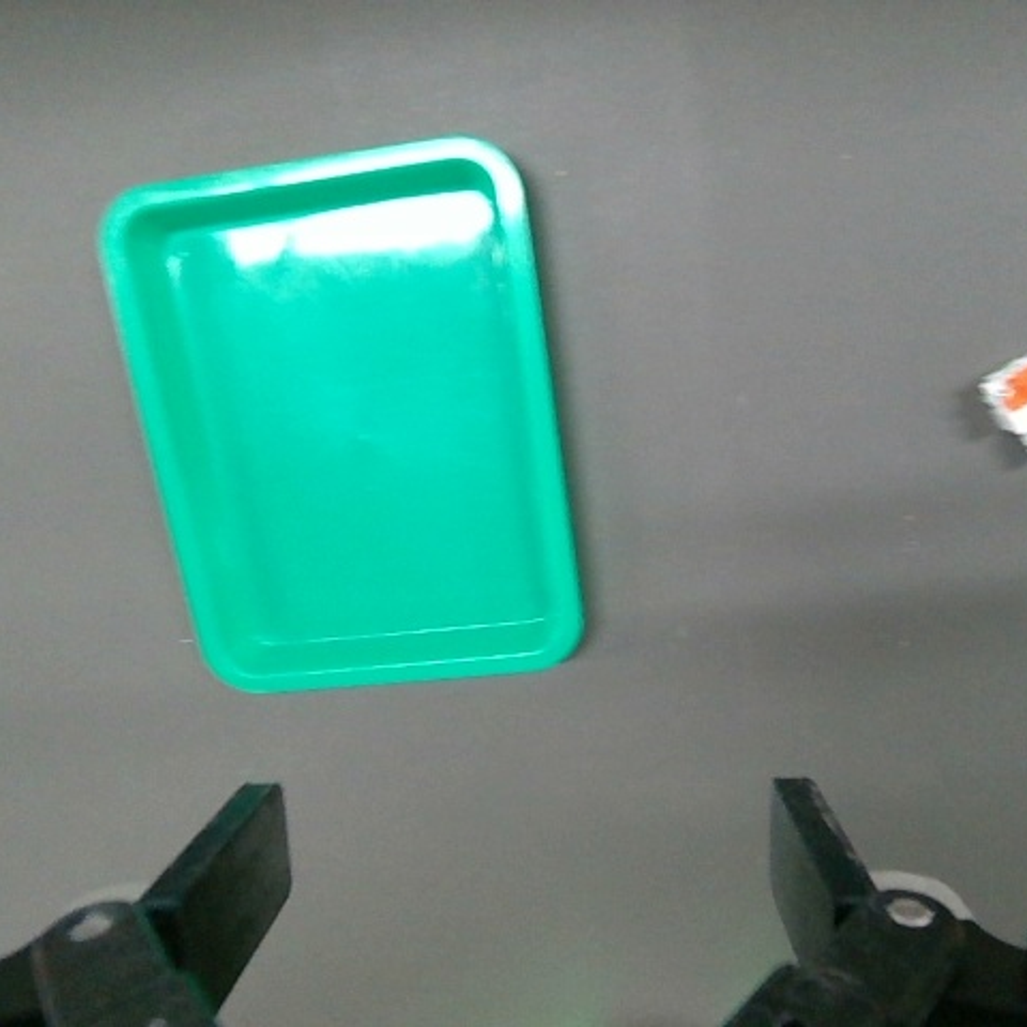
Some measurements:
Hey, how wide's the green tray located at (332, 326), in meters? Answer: 0.268
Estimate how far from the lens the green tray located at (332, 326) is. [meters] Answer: 0.532
